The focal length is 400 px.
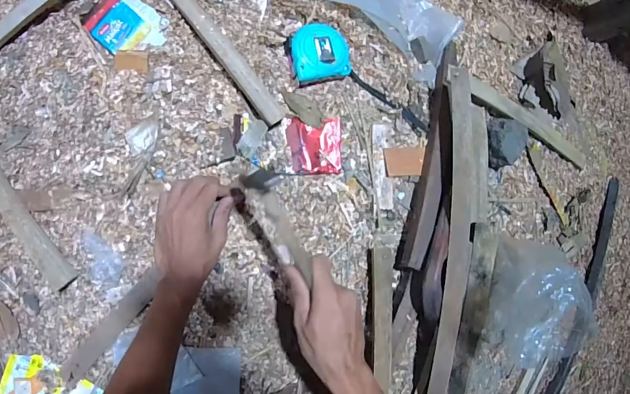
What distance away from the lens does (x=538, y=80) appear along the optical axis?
582 millimetres

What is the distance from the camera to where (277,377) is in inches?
19.03

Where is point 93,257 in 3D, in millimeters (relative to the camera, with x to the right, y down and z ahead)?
(-257, 67, 410)

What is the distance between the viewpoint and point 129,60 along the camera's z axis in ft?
1.448

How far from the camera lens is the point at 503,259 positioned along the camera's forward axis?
1.800ft

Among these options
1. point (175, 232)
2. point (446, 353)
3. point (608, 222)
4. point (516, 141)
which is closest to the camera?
point (175, 232)

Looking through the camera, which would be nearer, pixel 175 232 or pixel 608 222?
pixel 175 232

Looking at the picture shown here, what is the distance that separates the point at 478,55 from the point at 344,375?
51.7 cm

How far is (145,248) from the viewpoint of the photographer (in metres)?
0.445

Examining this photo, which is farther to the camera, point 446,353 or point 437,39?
point 437,39

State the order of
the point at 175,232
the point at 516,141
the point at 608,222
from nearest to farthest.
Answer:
the point at 175,232
the point at 516,141
the point at 608,222

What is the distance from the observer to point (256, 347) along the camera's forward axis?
48.0cm

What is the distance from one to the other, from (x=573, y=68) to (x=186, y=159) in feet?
2.419

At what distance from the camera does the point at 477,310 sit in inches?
18.75

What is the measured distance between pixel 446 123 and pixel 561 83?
0.975 feet

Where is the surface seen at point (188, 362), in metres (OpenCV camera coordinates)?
(-0.154, 0.206, 0.449)

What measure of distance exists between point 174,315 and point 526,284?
362mm

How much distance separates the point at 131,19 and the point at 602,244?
893 mm

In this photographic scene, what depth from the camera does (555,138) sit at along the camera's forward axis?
614 mm

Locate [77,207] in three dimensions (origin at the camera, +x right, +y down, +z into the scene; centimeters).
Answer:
(-27.7, 0.7, 41.0)

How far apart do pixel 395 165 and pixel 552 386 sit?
1.795ft

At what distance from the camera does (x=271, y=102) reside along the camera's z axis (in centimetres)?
46.3

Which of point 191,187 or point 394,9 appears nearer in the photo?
point 191,187
